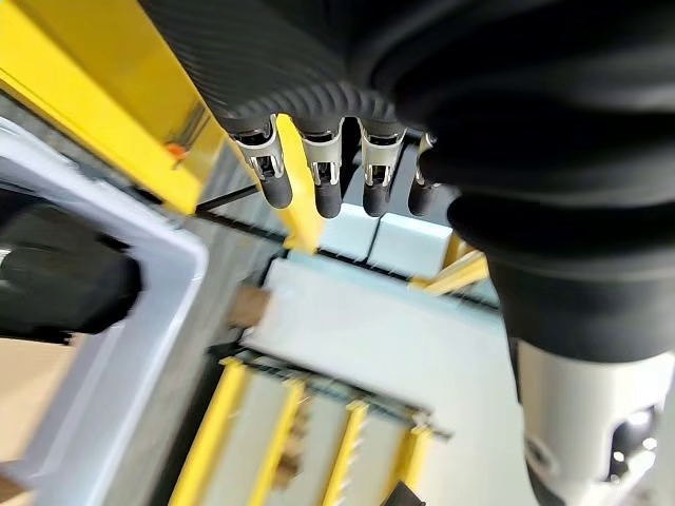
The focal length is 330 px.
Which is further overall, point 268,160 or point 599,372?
point 268,160

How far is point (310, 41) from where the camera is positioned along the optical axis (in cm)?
6.4

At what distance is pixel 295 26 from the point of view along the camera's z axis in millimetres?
62

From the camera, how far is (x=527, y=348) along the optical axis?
0.077 meters

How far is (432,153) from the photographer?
0.067 metres

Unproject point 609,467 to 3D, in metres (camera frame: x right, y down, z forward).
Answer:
(0.059, 0.044, 0.073)

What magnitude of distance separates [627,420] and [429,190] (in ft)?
0.388

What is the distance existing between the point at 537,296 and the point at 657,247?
0.066 ft

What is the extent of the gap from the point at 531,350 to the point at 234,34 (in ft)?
0.307

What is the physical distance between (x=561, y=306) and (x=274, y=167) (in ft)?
0.452

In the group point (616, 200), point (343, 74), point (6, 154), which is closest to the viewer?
point (616, 200)

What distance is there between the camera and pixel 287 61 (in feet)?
0.234

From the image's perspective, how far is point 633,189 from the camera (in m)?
0.047

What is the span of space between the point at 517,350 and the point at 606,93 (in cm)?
6.2

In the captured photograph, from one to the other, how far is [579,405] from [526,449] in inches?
1.30

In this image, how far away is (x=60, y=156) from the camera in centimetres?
30.1

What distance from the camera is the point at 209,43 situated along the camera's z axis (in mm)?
72

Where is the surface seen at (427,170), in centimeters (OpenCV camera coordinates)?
(1.7, -2.1, 6.9)

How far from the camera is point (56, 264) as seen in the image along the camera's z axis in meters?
0.397

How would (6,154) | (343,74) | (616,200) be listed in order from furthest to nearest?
(6,154) > (343,74) > (616,200)

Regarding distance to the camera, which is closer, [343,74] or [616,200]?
[616,200]

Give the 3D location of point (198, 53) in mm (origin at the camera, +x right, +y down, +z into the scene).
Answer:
(-33, -49, 75)
